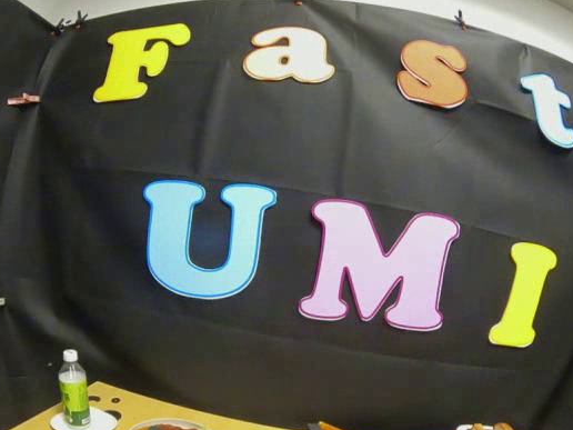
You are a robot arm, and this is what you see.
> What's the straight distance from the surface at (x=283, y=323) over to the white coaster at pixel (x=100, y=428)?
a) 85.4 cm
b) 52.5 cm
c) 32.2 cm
b
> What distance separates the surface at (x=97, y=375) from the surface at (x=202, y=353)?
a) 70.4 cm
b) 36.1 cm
b
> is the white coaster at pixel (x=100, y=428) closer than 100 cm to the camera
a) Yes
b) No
a
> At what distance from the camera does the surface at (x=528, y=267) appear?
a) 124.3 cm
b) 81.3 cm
b
